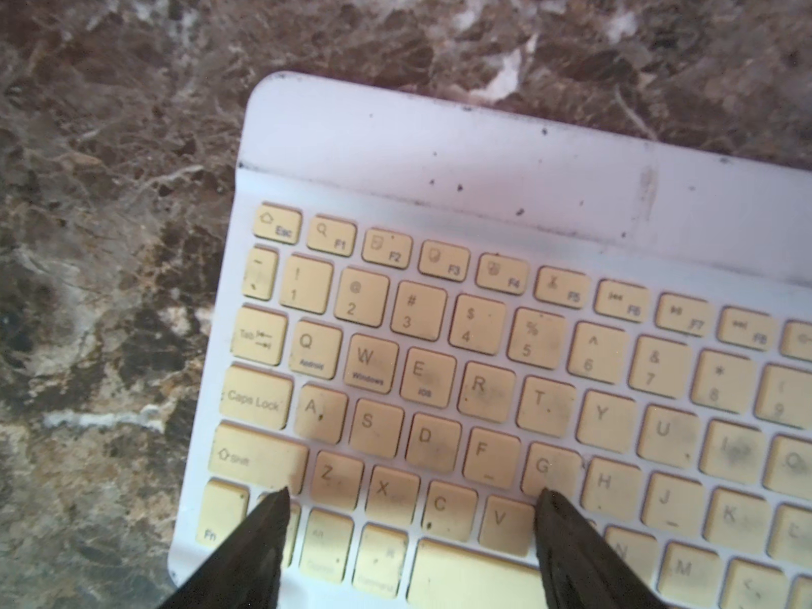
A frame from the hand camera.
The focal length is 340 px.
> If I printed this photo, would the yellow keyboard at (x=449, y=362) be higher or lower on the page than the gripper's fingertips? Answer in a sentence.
In the photo, the yellow keyboard at (x=449, y=362) appears higher than the gripper's fingertips.
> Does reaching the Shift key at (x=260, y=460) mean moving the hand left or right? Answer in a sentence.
Measured against the claw, the Shift key at (x=260, y=460) lies left.
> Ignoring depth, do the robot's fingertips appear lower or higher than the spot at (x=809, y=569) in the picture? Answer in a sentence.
In the picture, the robot's fingertips appear higher than the spot at (x=809, y=569).
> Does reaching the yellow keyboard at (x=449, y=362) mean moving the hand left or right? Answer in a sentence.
Measured against the claw, the yellow keyboard at (x=449, y=362) lies right.
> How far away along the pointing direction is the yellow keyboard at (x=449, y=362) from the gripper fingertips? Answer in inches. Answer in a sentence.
The forward distance from the fingertips along the gripper's axis to the yellow keyboard at (x=449, y=362) is 0.7 inches.
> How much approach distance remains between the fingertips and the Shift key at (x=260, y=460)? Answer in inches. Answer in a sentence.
Along where the gripper points, the separation between its tips and the Shift key at (x=260, y=460) is 0.4 inches.
